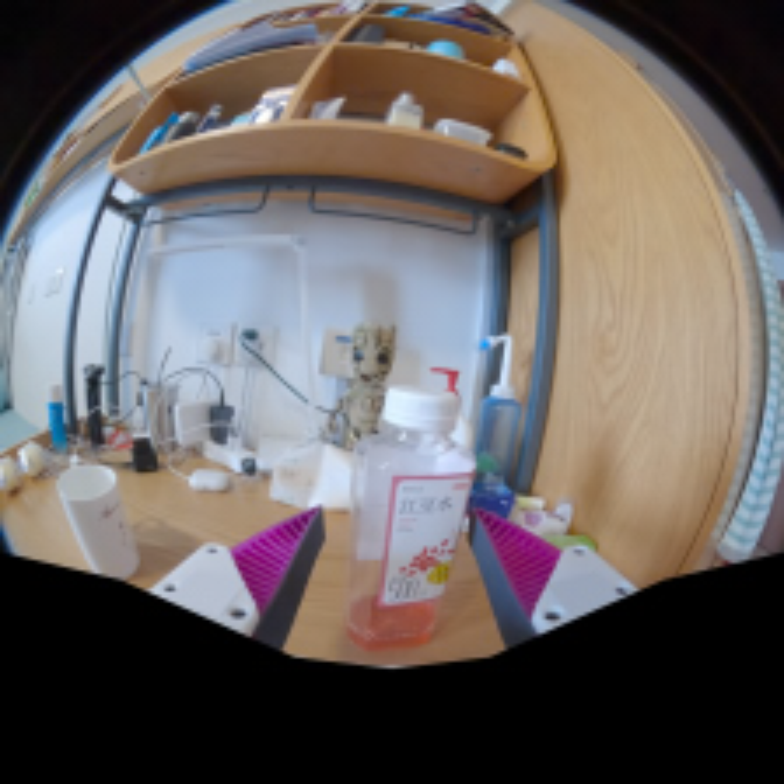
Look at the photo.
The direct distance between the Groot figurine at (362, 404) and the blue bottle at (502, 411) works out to 24 centimetres.
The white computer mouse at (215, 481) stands 2 centimetres high.
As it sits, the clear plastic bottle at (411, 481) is 19 centimetres tall.
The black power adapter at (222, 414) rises 9 centimetres from the table.
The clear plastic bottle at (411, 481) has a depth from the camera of 14 centimetres.
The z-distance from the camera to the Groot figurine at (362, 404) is 46 centimetres.
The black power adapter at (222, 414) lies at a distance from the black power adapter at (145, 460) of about 16 centimetres.
